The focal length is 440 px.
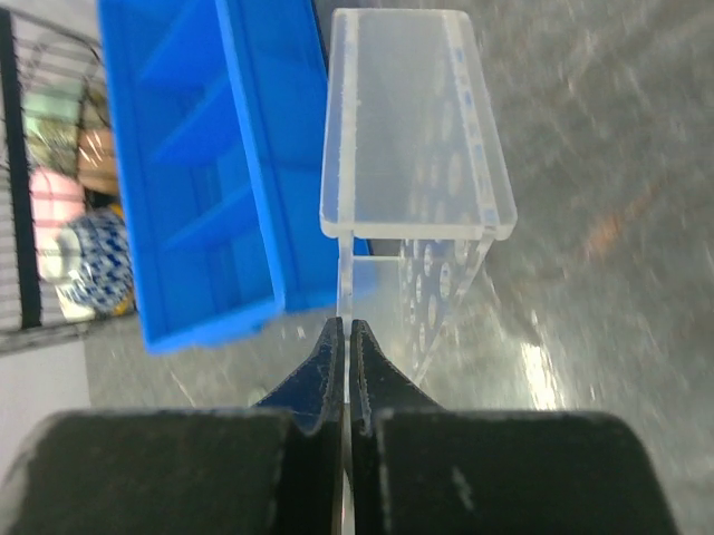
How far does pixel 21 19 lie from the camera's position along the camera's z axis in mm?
441

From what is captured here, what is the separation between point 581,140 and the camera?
0.683ft

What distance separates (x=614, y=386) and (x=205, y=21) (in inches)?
15.14

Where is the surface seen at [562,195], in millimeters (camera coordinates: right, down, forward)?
(103, -36, 215)

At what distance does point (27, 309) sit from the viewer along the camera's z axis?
35.8 cm

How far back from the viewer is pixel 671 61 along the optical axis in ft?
0.601

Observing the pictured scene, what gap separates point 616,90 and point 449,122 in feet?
0.484

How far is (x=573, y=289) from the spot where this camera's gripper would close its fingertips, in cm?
12.7

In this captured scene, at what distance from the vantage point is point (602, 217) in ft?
0.666

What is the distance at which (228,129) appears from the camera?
0.368m

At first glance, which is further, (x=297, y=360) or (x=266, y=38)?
(x=297, y=360)

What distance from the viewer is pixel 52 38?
48.4cm

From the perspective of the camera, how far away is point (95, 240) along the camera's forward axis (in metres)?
0.450

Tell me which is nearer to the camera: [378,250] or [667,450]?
[667,450]

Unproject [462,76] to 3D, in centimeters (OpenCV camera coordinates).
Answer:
(2.6, -4.6, 10.4)

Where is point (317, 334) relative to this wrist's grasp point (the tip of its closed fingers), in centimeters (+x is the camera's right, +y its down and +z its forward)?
(-2.7, 3.1, 19.2)

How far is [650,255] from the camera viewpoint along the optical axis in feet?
0.626

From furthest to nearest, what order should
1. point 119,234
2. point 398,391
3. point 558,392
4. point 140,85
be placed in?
1. point 119,234
2. point 140,85
3. point 558,392
4. point 398,391

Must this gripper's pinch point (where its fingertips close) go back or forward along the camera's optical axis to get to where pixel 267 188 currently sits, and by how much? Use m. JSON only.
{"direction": "forward", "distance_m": 0.096}

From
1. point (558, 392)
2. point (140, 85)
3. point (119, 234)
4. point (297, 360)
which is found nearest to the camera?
point (558, 392)

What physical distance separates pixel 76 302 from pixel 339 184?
476mm

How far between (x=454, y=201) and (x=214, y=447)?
70 millimetres

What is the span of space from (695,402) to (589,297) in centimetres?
5.9

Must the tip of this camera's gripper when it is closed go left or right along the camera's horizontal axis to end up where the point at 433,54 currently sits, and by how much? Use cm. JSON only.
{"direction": "right", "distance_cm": 2.2}

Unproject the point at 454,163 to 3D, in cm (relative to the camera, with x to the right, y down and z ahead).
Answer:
(2.1, -2.3, 9.4)

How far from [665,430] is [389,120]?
18.9 cm

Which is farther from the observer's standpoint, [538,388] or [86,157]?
[86,157]
